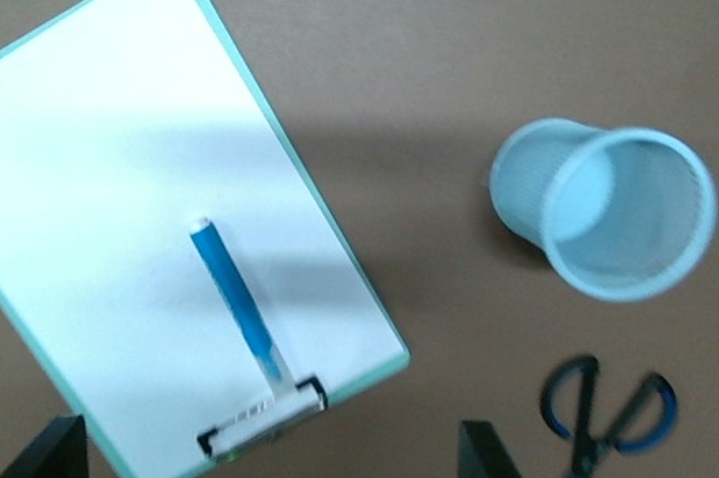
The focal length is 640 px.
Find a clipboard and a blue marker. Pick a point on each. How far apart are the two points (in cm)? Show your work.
Clipboard: pixel (71, 157), depth ≈ 40.2 cm
Blue marker: pixel (208, 243), depth ≈ 40.2 cm
Difference in the image plane ≈ 10.3 cm
Depth difference = 40.2 - 40.2 = 0.0 cm
Straight-line distance = sqrt(difference in the image plane^2 + depth difference^2) = sqrt(10.3^2 + 0.0^2) = 10.3 cm
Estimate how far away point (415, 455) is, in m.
0.45
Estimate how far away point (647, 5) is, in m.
0.40
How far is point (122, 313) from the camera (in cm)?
42.3
